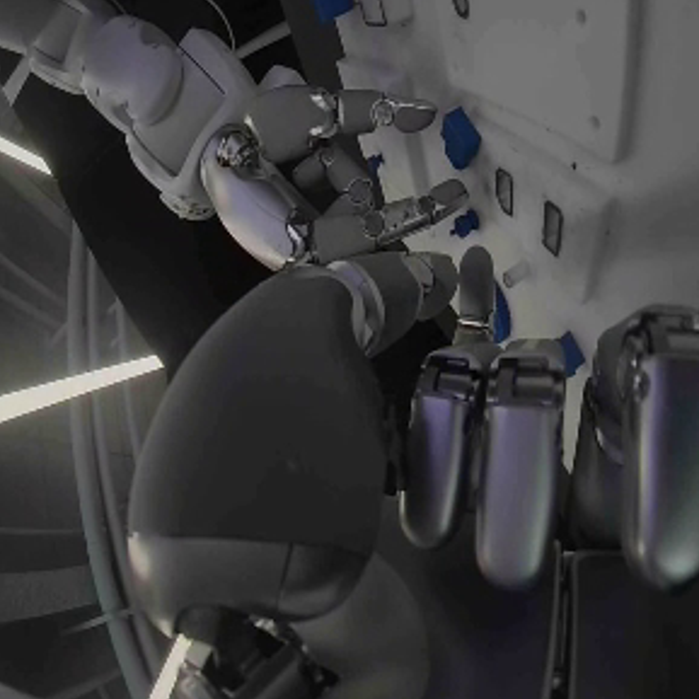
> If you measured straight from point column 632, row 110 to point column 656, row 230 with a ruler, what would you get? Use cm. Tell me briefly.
Roughly 3.6 cm.
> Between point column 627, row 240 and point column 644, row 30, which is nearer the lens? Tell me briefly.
The closer one is point column 644, row 30.
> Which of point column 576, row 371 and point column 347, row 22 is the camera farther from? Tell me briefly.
Point column 347, row 22 is further away.
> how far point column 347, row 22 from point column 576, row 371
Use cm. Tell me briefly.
About 32.7 cm apart.
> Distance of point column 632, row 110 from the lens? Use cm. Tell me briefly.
The camera is 6.7 cm from point column 632, row 110.
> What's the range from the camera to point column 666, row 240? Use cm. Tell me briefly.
The depth is 7.7 cm.
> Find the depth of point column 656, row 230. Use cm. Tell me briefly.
About 8.0 cm.
